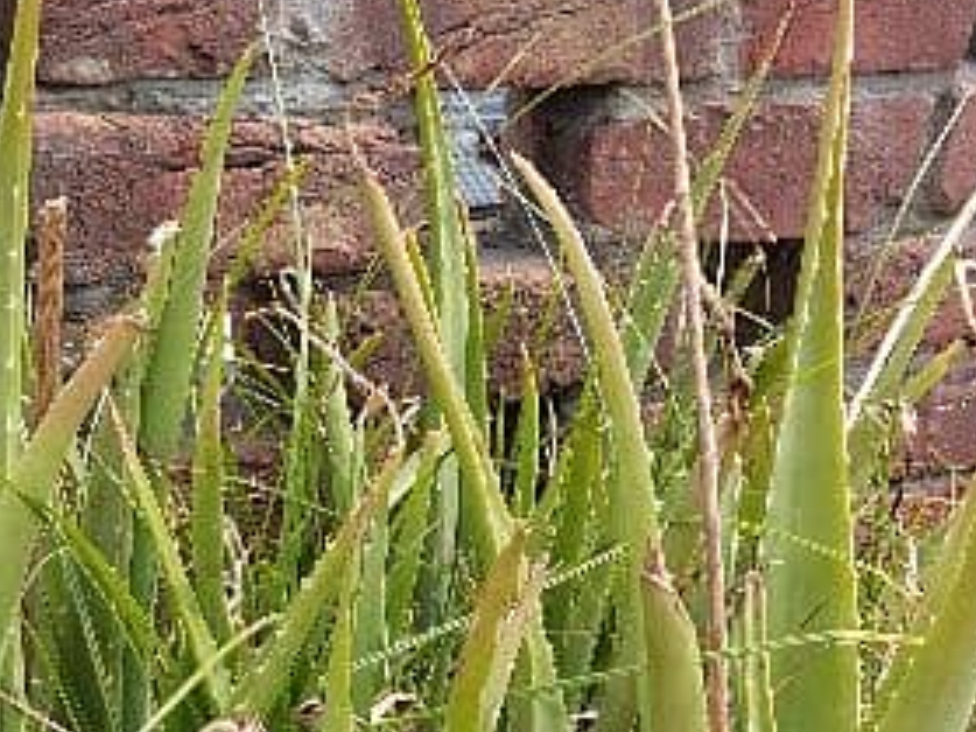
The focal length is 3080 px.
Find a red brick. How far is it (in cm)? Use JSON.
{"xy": [753, 169], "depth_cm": 192.6}
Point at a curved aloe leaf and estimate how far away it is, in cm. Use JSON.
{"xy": [816, 485], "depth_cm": 125.4}
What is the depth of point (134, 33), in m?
1.718
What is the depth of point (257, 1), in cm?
173.9
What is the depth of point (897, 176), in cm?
200.0
